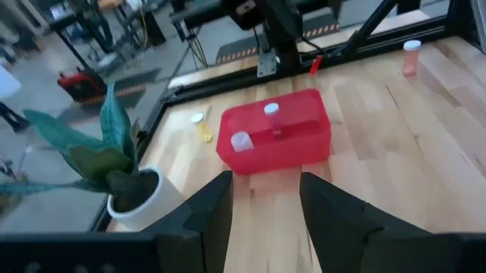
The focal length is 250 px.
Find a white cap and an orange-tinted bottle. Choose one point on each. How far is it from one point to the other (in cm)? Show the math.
White cap: at (197, 117), depth ≈ 52.6 cm
Orange-tinted bottle: at (410, 54), depth ≈ 45.5 cm
Gap across the image ≈ 42.5 cm
Depth gap = 52.6 - 45.5 = 7.1 cm
Total distance = √(gap across the image² + depth gap²) = √(42.5² + 7.1²) = 43.1 cm
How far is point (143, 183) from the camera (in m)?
0.390
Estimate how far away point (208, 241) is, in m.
0.063
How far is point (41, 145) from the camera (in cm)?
276.0
